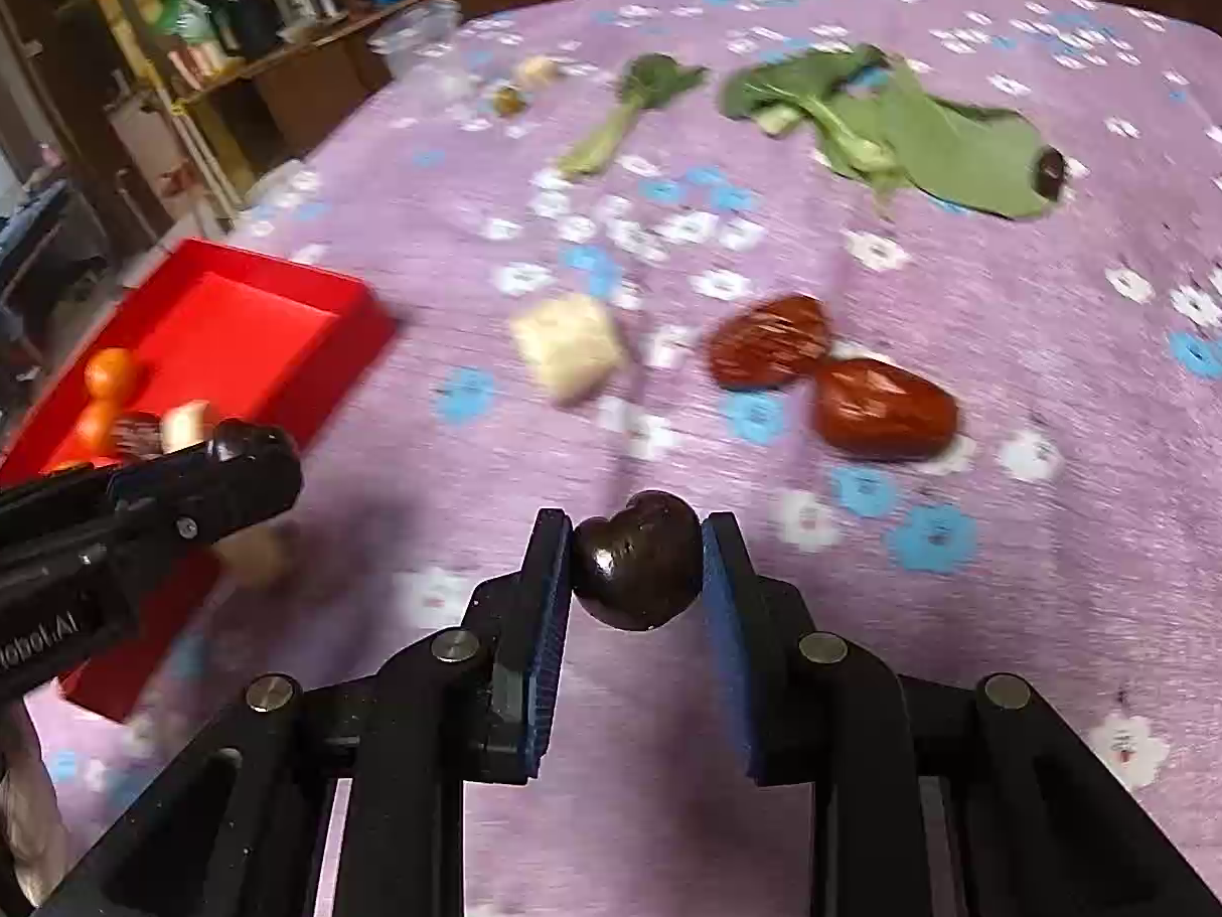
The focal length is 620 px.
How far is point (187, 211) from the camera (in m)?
2.892
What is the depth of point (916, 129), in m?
0.271
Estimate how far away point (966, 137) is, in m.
0.275
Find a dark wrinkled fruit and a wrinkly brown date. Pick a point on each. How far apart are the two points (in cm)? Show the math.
Dark wrinkled fruit: pixel (775, 342), depth ≈ 19.5 cm
Wrinkly brown date: pixel (870, 411), depth ≈ 16.5 cm
Difference across the image ≈ 2.9 cm
Depth difference = 19.5 - 16.5 = 3.0 cm
Distance = √(difference across the image² + depth difference²) = √(2.9² + 3.0²) = 4.2 cm
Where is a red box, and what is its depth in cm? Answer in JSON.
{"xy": [249, 333], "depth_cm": 30.8}
